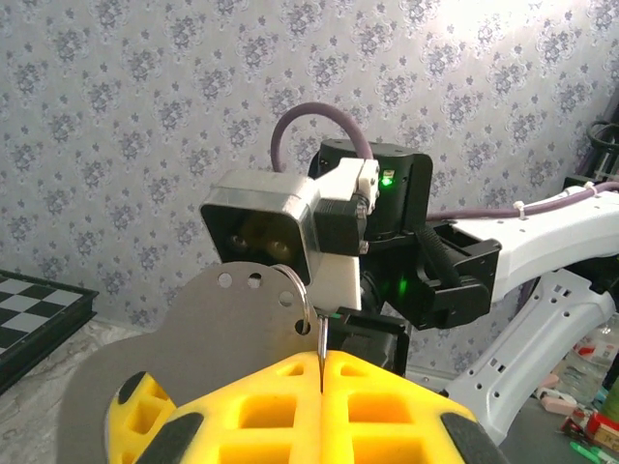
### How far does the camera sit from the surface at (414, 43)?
around 60.3 centimeters

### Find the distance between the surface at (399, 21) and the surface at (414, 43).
around 4.0 centimeters

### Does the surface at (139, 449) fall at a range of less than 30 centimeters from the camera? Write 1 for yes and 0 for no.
1

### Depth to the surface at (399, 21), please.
around 59.4 centimeters

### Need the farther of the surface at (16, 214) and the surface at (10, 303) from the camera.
the surface at (16, 214)

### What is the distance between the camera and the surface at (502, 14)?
around 59.4 centimeters

